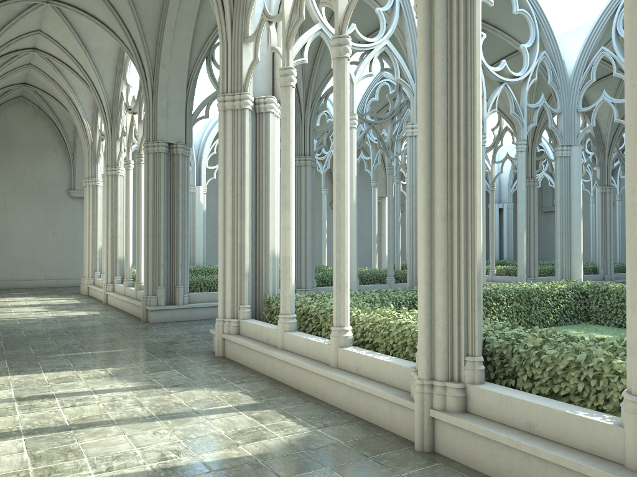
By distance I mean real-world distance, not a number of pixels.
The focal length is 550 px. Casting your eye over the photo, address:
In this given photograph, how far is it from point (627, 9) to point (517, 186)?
30.1 feet

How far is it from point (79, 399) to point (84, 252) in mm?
14611

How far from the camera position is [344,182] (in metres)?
6.15

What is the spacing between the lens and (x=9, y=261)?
2211 cm

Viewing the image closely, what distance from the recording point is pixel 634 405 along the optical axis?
10.9 feet

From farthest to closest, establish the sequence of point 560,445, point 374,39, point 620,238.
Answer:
point 620,238 → point 374,39 → point 560,445

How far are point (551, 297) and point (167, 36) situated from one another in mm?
9829

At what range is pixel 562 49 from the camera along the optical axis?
14.1 metres

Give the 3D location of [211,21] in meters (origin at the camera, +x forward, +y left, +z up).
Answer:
(12.47, 2.43, 4.92)

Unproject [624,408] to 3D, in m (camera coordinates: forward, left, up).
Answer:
(3.37, -1.87, -1.04)

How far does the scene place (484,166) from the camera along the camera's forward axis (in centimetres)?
1157

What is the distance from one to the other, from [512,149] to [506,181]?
7.55ft

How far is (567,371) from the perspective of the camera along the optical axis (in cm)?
439

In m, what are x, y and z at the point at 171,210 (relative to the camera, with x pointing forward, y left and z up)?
(12.67, 3.38, 0.64)

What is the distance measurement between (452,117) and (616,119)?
9341mm

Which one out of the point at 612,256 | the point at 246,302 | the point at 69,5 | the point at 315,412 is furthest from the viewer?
the point at 612,256

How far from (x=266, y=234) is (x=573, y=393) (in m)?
5.37

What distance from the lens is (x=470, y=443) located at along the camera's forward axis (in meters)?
4.24

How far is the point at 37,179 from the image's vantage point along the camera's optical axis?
22.7m

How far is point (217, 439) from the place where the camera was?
15.9 feet

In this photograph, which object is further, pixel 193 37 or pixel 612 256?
pixel 612 256

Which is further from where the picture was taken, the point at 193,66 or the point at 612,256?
the point at 612,256

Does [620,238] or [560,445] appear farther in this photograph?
[620,238]
